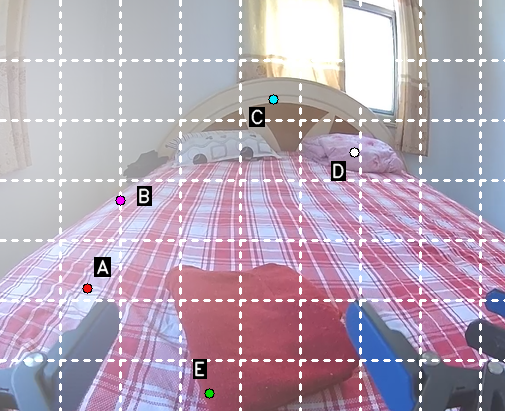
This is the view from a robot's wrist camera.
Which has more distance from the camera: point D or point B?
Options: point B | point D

point D

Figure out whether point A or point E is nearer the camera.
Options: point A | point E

point E

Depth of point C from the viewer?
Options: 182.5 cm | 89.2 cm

182.5 cm

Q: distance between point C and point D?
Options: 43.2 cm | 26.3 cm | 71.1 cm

71.1 cm

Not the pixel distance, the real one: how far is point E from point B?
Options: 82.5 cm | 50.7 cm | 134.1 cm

82.5 cm

